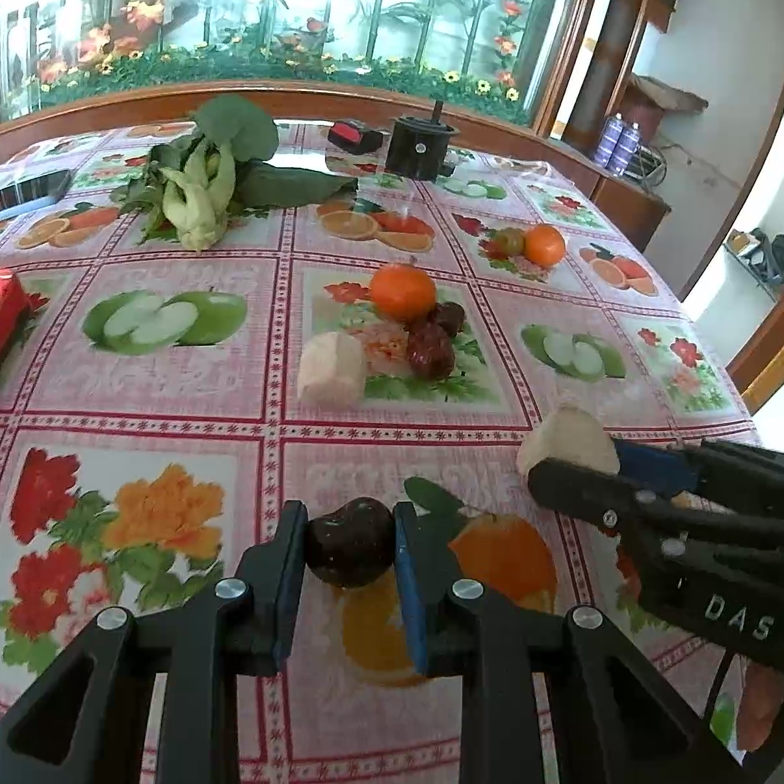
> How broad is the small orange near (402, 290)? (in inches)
About 1.3 inches, judging by the image.
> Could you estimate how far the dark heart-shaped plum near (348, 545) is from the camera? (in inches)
The depth is 4.2 inches.
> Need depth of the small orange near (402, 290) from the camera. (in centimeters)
I'd say 18.5 centimeters.
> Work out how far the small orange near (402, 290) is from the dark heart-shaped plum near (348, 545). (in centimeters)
It's about 12.5 centimeters.
